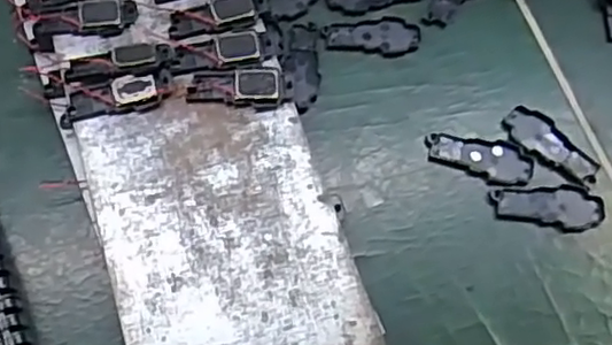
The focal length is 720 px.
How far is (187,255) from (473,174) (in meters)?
0.112

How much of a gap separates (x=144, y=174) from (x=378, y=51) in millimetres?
109

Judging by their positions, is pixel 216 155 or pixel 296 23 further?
pixel 296 23

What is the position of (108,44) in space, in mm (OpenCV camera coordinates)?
(-76, -49, 268)

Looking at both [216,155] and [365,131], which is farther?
[365,131]

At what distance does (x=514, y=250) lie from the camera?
26.7cm

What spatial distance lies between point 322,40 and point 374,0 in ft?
0.098

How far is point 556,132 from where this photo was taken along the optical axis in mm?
286

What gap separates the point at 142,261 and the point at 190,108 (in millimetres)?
59

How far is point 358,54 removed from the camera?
0.967ft

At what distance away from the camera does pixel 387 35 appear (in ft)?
0.970

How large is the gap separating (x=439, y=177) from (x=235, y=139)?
7.8 centimetres

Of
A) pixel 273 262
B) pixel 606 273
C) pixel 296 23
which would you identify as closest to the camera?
pixel 273 262

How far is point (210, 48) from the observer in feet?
0.878

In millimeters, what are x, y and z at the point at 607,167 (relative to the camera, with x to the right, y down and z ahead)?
(112, -2, 282)

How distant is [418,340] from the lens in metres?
0.253

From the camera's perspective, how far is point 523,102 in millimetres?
290

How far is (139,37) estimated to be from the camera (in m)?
0.270

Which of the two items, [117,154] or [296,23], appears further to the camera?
[296,23]

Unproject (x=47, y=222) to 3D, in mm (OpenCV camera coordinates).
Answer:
(-95, 18, 256)

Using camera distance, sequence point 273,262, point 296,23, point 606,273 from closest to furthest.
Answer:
point 273,262 → point 606,273 → point 296,23

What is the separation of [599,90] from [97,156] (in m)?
0.198

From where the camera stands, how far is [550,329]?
258 millimetres
